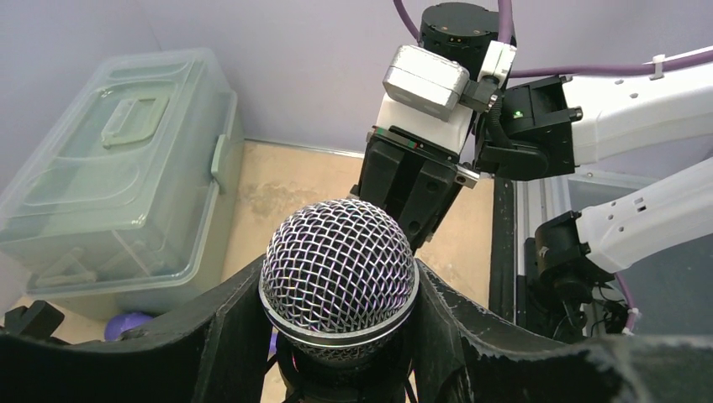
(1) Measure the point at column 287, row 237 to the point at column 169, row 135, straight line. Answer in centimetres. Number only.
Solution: 43.8
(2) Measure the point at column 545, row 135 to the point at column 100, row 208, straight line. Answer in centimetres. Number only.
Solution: 44.8
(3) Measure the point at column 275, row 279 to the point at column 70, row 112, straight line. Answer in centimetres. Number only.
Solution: 58.6
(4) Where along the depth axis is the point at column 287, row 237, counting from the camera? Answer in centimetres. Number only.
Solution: 11.1
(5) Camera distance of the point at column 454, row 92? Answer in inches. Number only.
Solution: 7.7
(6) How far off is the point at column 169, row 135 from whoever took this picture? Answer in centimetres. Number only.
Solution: 47.2
